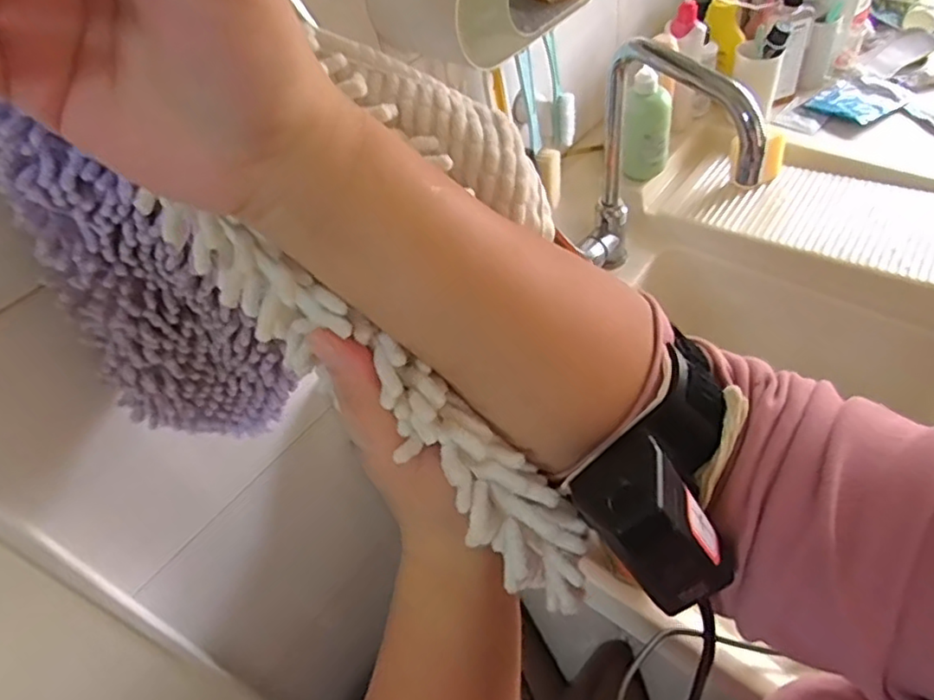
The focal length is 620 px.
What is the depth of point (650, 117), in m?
0.822
